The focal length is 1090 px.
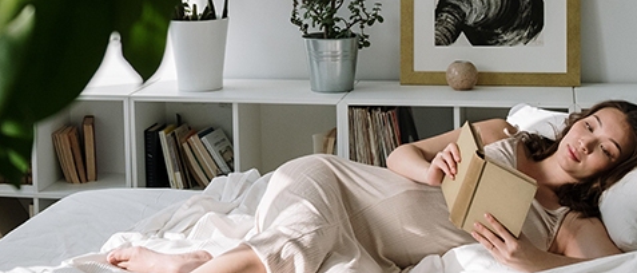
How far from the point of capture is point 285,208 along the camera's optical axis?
237 centimetres

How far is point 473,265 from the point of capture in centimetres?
232

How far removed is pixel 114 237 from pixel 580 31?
1.86m

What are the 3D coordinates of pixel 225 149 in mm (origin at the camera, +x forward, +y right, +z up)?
(3702, -318, -43)

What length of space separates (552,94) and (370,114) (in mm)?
568

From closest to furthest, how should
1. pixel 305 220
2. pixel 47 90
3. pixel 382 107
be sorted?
pixel 47 90 < pixel 305 220 < pixel 382 107

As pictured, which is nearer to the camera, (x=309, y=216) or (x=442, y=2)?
(x=309, y=216)

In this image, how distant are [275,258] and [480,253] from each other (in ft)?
1.52

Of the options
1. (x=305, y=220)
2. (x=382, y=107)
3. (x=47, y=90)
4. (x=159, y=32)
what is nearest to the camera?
(x=47, y=90)

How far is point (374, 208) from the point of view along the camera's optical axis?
2505mm

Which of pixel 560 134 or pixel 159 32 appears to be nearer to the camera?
pixel 159 32

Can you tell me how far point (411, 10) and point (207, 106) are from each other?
0.80 metres

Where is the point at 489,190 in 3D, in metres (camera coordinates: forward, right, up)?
(2.23, 0.34, -0.11)

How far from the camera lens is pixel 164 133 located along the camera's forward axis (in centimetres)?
361

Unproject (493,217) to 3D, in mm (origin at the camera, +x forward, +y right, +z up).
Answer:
(2259, 356, -165)

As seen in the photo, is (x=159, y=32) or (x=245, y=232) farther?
(x=245, y=232)

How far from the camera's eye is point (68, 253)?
245 cm

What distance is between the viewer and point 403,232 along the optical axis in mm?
2469

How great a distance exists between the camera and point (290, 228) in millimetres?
2258

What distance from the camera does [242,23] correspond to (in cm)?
382

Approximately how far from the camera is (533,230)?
2467 millimetres

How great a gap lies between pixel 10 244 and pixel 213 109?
4.77 ft

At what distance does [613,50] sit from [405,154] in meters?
1.31
